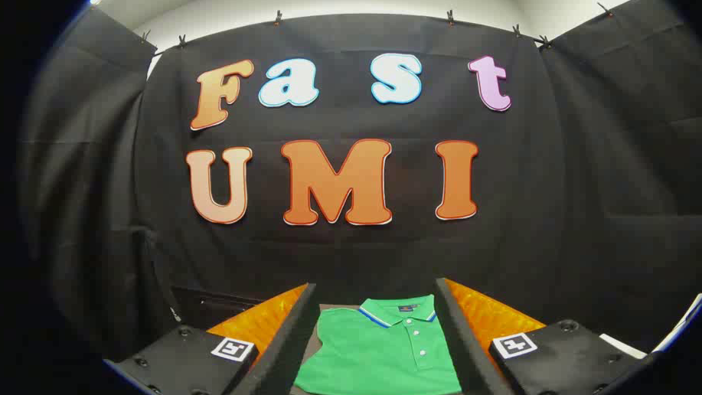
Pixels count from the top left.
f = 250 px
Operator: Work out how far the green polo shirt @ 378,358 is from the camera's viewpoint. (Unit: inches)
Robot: around 12.4in
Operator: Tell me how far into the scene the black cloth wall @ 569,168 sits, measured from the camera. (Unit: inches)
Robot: around 29.6in
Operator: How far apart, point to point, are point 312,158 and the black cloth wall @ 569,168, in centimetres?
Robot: around 107.5cm
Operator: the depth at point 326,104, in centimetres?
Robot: around 79.7cm
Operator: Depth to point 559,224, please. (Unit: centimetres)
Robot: around 78.6cm
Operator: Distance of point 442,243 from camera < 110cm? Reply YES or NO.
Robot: YES
